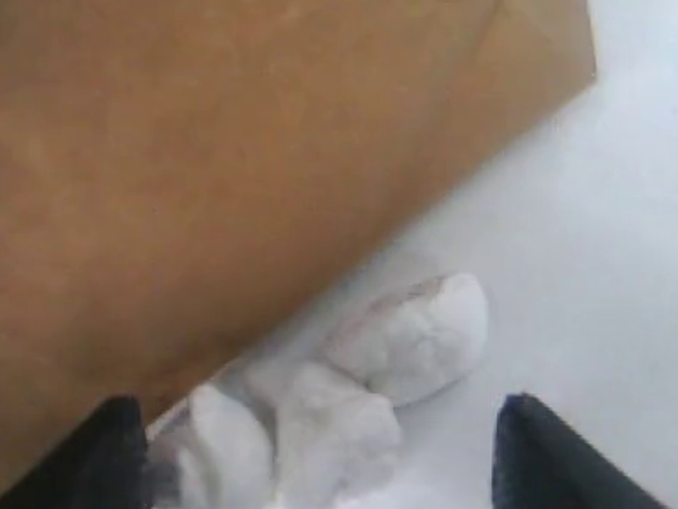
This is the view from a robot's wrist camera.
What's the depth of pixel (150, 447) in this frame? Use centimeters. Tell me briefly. The depth of pixel (150, 447) is 12.5 cm.
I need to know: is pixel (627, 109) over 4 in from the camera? Yes.
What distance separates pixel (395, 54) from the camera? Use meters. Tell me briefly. Along the camera's viewing axis, pixel (395, 54) is 0.106 m out.
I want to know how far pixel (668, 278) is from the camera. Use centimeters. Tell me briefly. Pixel (668, 278) is at a depth of 15.4 cm.
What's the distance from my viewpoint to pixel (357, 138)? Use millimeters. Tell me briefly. Along the camera's viewing axis, pixel (357, 138) is 114 mm out.
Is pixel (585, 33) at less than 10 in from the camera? Yes.
